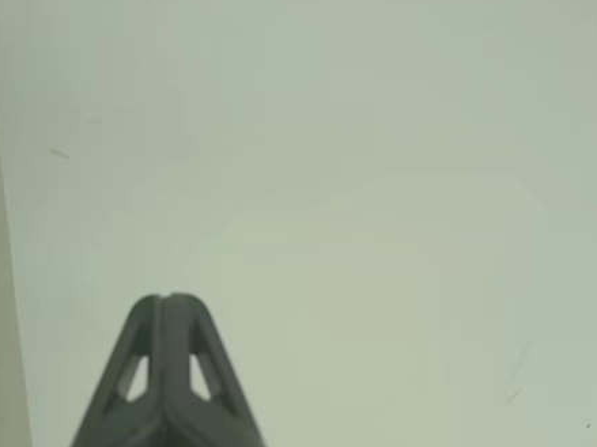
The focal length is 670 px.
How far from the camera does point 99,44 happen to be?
1.661 ft

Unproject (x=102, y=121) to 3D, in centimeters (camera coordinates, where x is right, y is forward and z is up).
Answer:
(-16.3, 54.1, 8.6)

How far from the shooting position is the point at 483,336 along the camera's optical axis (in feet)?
2.261

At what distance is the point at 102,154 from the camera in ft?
1.821

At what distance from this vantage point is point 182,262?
622 millimetres

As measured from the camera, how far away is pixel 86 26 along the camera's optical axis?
49.8 centimetres

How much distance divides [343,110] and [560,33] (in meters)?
0.164

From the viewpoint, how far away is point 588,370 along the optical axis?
713 millimetres

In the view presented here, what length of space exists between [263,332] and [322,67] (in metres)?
0.272

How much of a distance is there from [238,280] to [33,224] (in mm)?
201

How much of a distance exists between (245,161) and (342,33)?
0.128 metres

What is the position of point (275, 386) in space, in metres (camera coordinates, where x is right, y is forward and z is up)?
(-0.026, 0.709, -0.173)

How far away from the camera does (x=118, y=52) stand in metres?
0.512

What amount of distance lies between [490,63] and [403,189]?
0.394 feet

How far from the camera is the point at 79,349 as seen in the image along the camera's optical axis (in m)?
0.669

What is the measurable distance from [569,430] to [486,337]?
0.524 feet

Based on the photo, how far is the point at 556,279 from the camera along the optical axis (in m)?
0.659

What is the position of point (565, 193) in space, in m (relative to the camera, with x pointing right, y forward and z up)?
(0.217, 0.614, 0.024)
